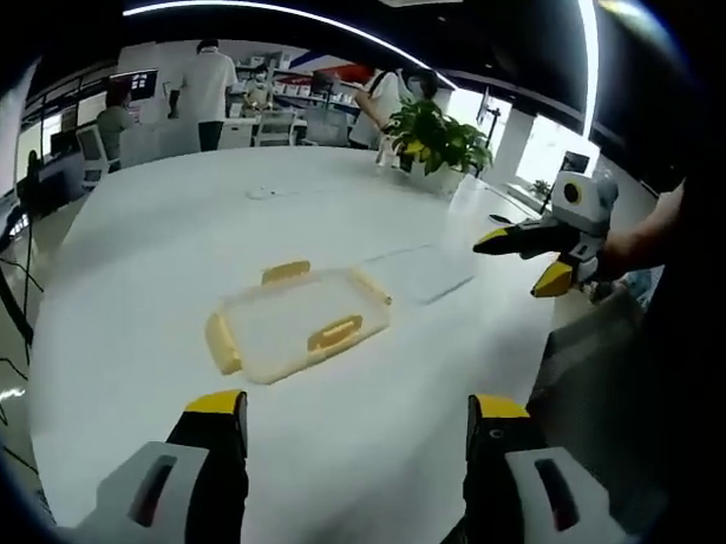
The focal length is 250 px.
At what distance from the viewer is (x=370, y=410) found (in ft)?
0.625

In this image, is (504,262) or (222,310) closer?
(222,310)

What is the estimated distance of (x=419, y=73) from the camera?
1.248 metres

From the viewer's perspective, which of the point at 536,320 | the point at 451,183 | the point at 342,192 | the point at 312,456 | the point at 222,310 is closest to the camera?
the point at 312,456

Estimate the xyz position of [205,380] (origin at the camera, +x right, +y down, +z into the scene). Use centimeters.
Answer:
(-13.5, 9.2, 16.9)

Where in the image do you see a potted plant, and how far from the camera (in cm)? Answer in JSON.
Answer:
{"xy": [431, 139], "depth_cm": 72.3}

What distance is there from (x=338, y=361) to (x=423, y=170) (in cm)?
80.3

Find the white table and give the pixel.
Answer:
(139, 272)

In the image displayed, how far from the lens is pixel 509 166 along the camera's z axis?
453.5 centimetres

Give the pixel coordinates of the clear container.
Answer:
(302, 323)

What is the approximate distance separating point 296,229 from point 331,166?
1.655 ft

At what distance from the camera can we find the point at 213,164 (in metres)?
0.648

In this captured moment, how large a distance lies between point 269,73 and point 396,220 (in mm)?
5649

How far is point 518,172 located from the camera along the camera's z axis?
4.399 m

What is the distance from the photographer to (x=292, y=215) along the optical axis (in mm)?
445

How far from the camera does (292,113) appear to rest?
2.583m

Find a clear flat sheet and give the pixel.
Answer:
(418, 272)

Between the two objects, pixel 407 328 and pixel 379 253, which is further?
pixel 379 253

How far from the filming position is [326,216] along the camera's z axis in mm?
472

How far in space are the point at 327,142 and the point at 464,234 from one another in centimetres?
215.1

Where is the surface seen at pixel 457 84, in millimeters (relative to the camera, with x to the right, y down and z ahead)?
(2394, -4780, 4684)
